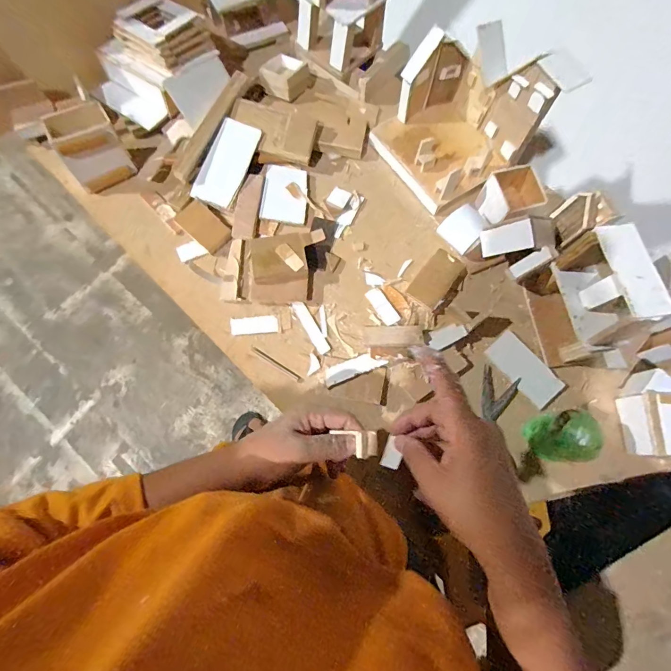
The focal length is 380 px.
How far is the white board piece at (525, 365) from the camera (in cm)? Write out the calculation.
Edges: (494, 341), (553, 399)
Actual size ≈ 11.3 cm
Size in pixels = √((553 − 494)² + (399 − 341)²) = 83 px
Depth = focal length × actual size ÷ size in pixels = 380 × 11.3 ÷ 83 = 51.7 cm
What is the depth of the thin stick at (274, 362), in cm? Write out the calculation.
Edges: (251, 347), (302, 381)
Actual size ≈ 8.1 cm
Size in pixels = √((302 − 251)² + (381 − 347)²) = 61 px
Depth = focal length × actual size ÷ size in pixels = 380 × 8.1 ÷ 61 = 50.5 cm
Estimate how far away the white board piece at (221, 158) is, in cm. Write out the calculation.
Edges: (245, 124), (208, 204)
Actual size ≈ 13.1 cm
Size in pixels = √((245 − 208)² + (204 − 124)²) = 88 px
Depth = focal length × actual size ÷ size in pixels = 380 × 13.1 ÷ 88 = 56.6 cm
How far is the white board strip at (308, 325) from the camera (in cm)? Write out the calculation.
Edges: (295, 302), (327, 353)
Actual size ≈ 8.3 cm
Size in pixels = √((327 − 295)² + (353 − 302)²) = 60 px
Depth = focal length × actual size ÷ size in pixels = 380 × 8.3 ÷ 60 = 52.6 cm
